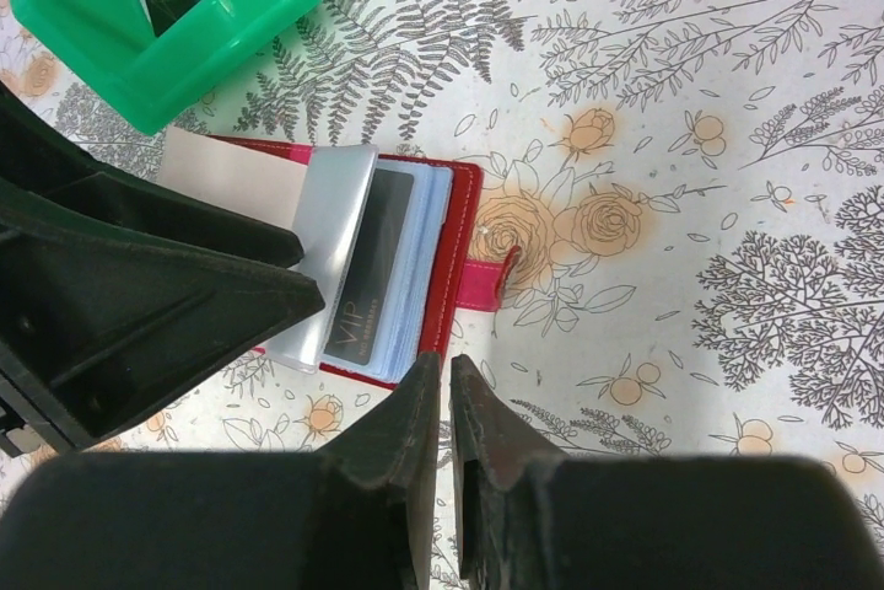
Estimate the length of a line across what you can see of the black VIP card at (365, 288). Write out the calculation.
Real span ~ 8.5 cm
Edges: (346, 359), (397, 172)
Span in pixels = sqrt((397 - 346)**2 + (359 - 172)**2) = 194 px
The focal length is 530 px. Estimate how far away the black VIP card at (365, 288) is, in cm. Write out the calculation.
Depth = focal length * real span / span in pixels = 530 * 8.5 / 194 = 23.2 cm
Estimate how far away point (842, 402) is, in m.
0.18
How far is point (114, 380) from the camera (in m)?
0.16
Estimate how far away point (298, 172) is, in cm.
25.5
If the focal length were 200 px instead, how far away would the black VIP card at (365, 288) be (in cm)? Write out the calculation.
Depth = focal length * real span / span in pixels = 200 * 8.5 / 194 = 8.8 cm
